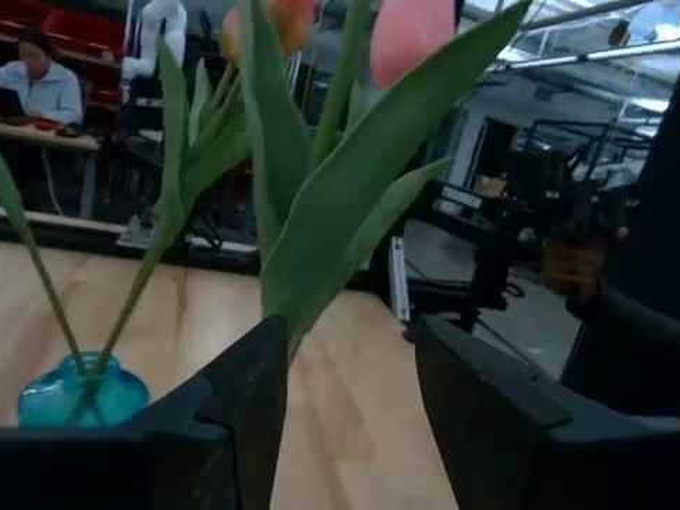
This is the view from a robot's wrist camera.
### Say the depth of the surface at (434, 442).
~0.44 meters

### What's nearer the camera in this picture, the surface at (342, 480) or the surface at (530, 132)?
The surface at (342, 480)

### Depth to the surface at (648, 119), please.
~5.00 meters

